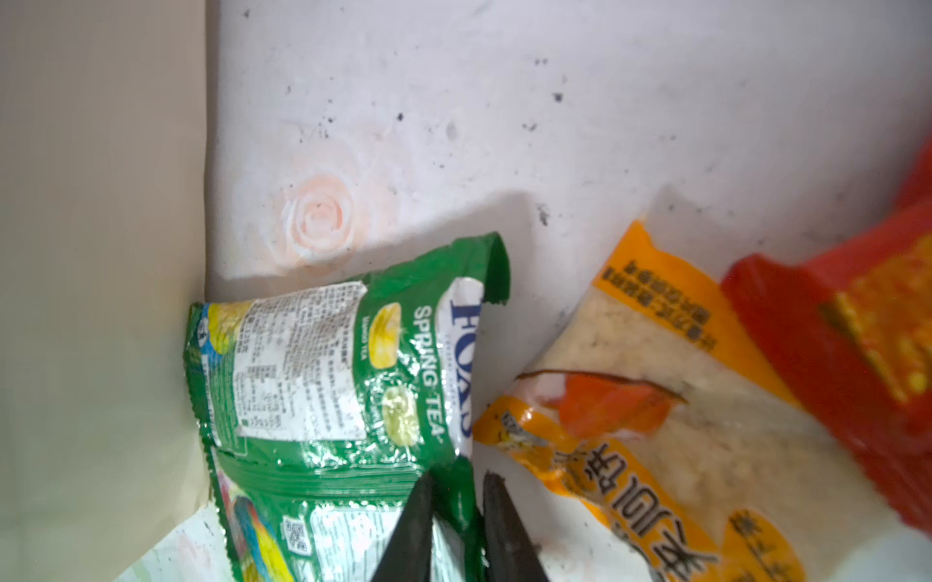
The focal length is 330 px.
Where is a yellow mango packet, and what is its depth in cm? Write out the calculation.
Location: (655, 421)
Endpoints: (631, 546), (771, 368)
Span in the image = sqrt((771 - 631)^2 + (546 - 368)^2) = 226 px
Actual span ≈ 5.3 cm
Depth = focal length * actual span / span in the image = 330 * 5.3 / 226 = 7.7 cm
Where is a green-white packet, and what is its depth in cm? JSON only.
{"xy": [331, 384], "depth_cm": 10.2}
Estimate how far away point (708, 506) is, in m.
0.08
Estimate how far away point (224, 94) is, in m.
0.13
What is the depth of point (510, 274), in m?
0.10
